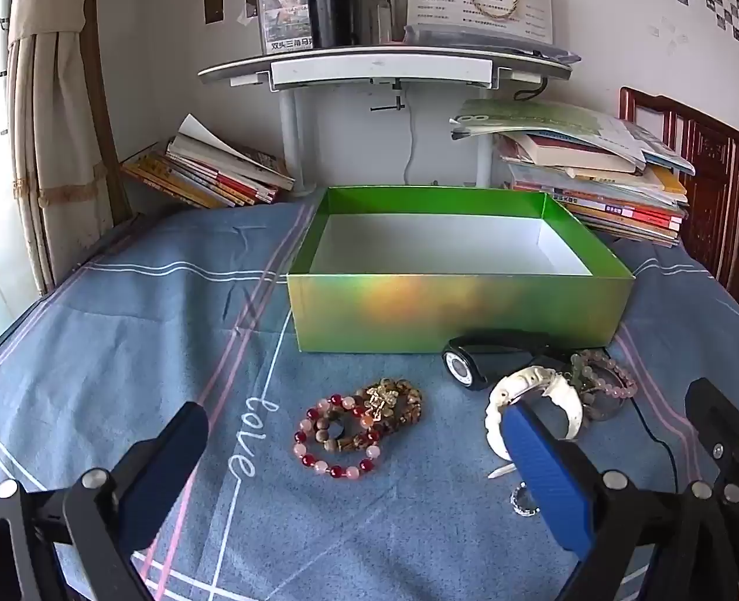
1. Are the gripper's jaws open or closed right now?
Wide open
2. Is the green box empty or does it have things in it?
The green box looks empty.
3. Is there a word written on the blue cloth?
Yes, the word "love" is written on it in white.
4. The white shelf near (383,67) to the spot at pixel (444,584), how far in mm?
Roughly 434 millimeters.
